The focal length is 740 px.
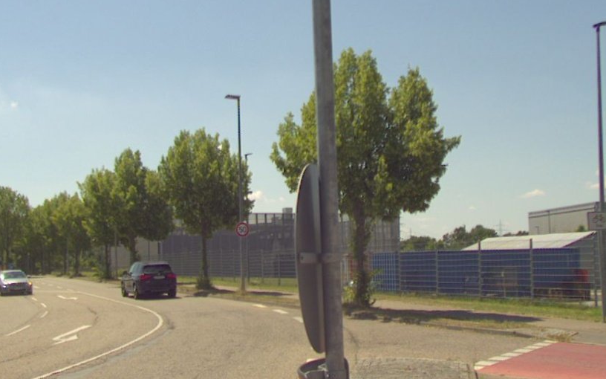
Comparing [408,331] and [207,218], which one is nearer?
[408,331]

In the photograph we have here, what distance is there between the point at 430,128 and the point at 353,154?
2.43 metres

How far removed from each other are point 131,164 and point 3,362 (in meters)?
38.1

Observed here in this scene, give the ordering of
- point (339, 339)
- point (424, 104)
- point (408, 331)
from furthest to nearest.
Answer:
point (424, 104) > point (408, 331) > point (339, 339)

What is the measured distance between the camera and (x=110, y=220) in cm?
5094

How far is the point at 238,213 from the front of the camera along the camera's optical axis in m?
34.2

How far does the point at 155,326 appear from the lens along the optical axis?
2058 cm

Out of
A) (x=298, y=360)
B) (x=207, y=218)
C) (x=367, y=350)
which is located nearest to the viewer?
(x=298, y=360)

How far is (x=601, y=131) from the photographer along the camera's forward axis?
20.4 meters

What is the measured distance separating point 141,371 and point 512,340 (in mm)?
7723

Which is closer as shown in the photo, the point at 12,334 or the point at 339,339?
the point at 339,339

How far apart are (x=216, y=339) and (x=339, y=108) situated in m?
7.43

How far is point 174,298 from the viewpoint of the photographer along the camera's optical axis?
106 feet

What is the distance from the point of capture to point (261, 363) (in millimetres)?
11728

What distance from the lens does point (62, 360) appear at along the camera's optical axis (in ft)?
43.7

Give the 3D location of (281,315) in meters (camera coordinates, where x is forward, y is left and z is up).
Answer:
(22.77, 0.67, -3.78)

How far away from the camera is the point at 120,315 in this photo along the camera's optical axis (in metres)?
25.5

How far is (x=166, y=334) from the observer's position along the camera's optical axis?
17552 millimetres

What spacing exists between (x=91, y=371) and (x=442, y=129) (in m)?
12.7

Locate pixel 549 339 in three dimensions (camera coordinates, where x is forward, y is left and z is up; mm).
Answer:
(15061, -4853, -2926)

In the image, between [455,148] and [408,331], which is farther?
[455,148]

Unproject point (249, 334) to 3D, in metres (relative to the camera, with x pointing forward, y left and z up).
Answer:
(17.21, 1.27, -3.31)

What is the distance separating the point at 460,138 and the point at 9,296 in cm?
2976
